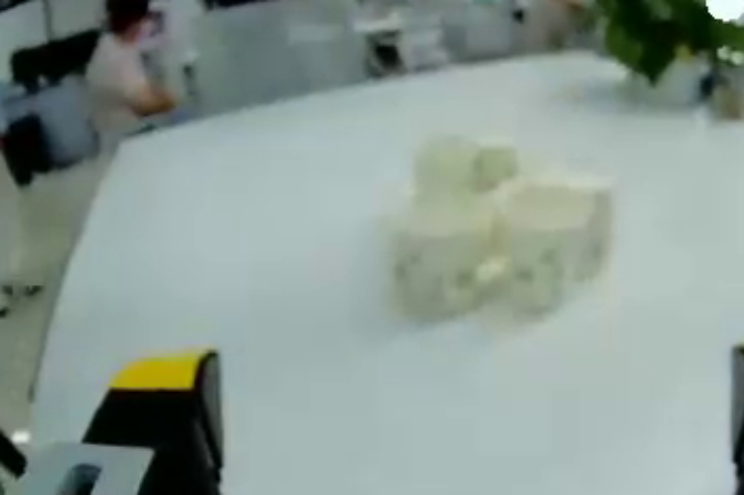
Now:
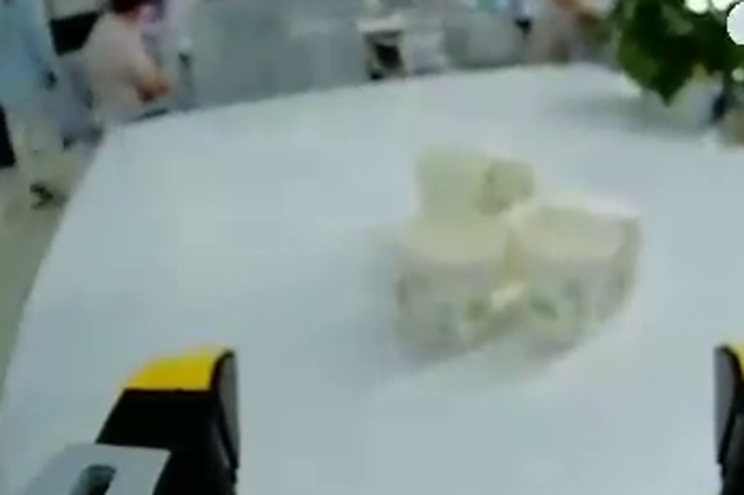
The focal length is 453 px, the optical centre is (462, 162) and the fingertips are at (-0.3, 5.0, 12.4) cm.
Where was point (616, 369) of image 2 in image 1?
[596, 329]
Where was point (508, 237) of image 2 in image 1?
[494, 217]
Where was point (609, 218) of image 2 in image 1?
[585, 191]
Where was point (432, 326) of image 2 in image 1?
[423, 300]
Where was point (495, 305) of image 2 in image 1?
[481, 278]
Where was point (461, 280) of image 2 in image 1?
[448, 254]
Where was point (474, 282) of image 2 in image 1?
[459, 255]
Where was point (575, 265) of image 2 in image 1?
[553, 235]
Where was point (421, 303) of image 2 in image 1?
[415, 281]
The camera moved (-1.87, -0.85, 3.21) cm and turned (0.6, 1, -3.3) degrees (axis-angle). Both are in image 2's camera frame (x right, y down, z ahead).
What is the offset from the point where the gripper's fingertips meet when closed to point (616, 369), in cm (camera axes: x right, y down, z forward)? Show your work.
Match in image 1: (596, 329)
Lens distortion: too large to triangulate
Estimated depth ≈ 28.4 cm
Right of the camera ≈ 10.9 cm
Down from the camera ≈ 14.6 cm
Offset = (right, down, depth) − fingertips = (10.9, 14.6, 28.4) − (-0.3, 5.0, 12.4) = (11.2, 9.6, 16.0) cm
Between the fingers? no
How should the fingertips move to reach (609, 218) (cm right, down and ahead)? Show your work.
Match in image 1: (585, 191)
Lens distortion: too large to triangulate
Estimated depth ≈ 31.9 cm
Right of the camera ≈ 10.8 cm
Down from the camera ≈ 4.1 cm
Offset = (right, down, depth) − fingertips = (10.8, 4.1, 31.9) − (-0.3, 5.0, 12.4) = (11.1, -0.9, 19.5) cm
Between the fingers? no
